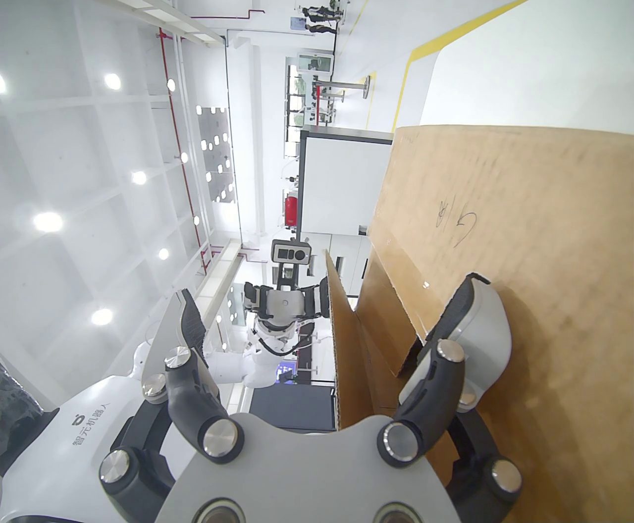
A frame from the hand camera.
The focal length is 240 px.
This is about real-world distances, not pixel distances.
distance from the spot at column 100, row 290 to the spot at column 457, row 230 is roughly 5.09 metres
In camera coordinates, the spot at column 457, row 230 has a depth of 0.14 metres.
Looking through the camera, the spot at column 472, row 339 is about 0.08 metres away.
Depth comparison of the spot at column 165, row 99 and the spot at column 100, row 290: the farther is the spot at column 165, row 99.
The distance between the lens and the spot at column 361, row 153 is 0.82 metres.
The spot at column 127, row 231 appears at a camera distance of 4.20 metres.
